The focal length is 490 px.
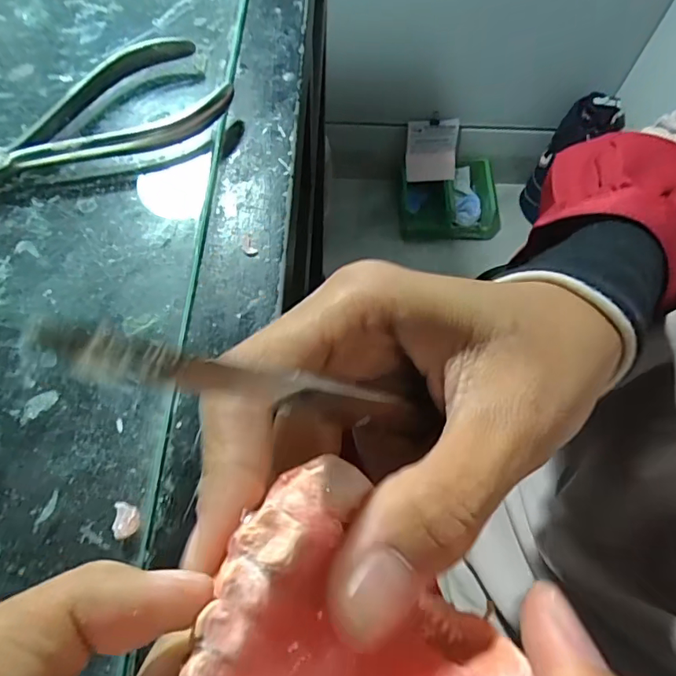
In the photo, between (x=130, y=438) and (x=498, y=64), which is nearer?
(x=130, y=438)

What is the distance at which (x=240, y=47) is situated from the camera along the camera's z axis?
0.23 metres

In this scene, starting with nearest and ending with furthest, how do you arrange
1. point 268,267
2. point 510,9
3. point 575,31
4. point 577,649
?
point 577,649
point 268,267
point 510,9
point 575,31

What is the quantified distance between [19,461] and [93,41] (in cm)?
19.5

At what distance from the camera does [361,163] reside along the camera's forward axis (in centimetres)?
112.0

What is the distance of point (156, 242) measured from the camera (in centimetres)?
18.4

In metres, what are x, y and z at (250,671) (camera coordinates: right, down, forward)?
(-0.014, 0.054, 0.079)

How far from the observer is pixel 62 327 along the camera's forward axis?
169 millimetres

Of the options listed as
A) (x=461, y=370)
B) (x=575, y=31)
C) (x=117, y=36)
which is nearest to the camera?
(x=461, y=370)

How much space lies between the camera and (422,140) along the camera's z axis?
1.02 m

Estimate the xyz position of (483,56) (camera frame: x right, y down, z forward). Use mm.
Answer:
(248, -482, 842)

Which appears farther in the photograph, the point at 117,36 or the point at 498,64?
the point at 498,64

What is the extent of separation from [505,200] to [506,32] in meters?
0.44

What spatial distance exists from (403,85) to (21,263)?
0.89 m

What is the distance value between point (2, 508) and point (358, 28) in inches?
31.64

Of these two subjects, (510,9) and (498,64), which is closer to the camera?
(510,9)

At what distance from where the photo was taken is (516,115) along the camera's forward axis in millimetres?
1001

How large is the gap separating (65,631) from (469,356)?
0.09m

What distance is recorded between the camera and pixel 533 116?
1013 mm

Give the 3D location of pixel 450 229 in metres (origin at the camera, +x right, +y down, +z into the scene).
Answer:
(0.245, -0.237, 1.077)

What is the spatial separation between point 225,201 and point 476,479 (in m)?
0.15

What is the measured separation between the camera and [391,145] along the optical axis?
42.58 inches

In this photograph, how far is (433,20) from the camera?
2.418 ft
